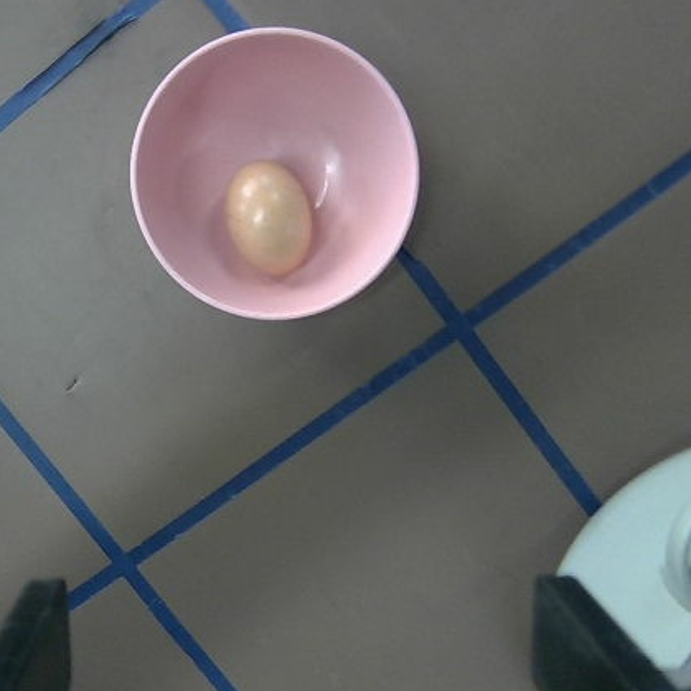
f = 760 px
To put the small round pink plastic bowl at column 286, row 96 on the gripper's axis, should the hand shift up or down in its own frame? In the gripper frame, the vertical direction toward the small round pink plastic bowl at column 286, row 96 is up.
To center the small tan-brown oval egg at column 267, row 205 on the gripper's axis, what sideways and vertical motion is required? The sideways and vertical offset from the gripper's axis to the small tan-brown oval egg at column 267, row 205 is 0.3 centimetres right and 9.2 centimetres up.
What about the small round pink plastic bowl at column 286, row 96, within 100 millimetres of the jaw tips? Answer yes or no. No.
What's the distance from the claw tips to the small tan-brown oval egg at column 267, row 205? About 24.5 centimetres from the small tan-brown oval egg at column 267, row 205.
